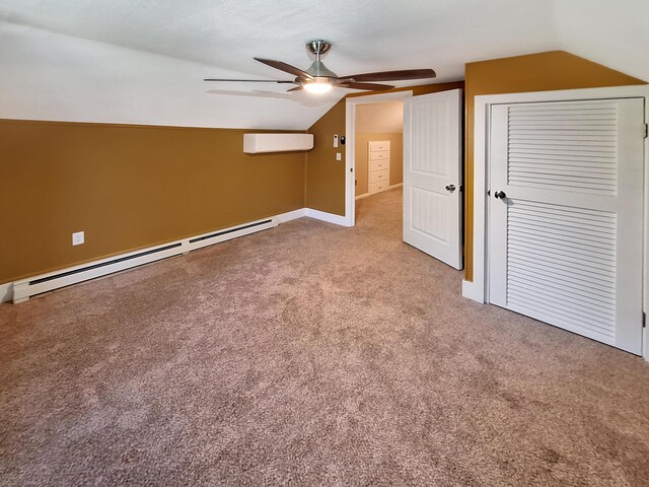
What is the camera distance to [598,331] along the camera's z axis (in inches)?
97.7

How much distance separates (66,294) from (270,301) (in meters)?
1.91

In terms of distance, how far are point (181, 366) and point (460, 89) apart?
3.51 m

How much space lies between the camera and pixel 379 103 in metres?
6.28

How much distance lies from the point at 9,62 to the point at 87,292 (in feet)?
6.31

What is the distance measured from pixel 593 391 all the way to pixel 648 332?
0.66 meters

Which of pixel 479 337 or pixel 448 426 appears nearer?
pixel 448 426

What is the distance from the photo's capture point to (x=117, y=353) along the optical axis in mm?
2402

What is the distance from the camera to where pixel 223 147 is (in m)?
4.79

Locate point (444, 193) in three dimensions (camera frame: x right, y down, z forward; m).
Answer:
(1.31, -0.55, 3.90)

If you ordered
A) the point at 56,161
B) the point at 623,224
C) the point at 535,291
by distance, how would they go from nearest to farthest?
the point at 623,224, the point at 535,291, the point at 56,161

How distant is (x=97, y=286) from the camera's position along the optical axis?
348 centimetres

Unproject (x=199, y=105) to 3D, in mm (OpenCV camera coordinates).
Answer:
(-1395, -1542, 3982)

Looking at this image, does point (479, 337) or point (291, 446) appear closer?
point (291, 446)

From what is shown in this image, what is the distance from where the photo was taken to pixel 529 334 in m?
2.61

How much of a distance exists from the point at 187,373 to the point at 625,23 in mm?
2818

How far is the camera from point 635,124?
86.3 inches

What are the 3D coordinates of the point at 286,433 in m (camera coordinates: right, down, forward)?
(-0.18, 0.92, 1.73)

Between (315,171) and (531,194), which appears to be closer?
(531,194)

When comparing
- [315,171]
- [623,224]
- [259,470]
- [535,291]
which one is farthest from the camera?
[315,171]

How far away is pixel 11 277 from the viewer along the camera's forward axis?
10.5ft

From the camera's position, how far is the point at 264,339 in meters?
2.57

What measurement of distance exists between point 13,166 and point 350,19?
3038mm
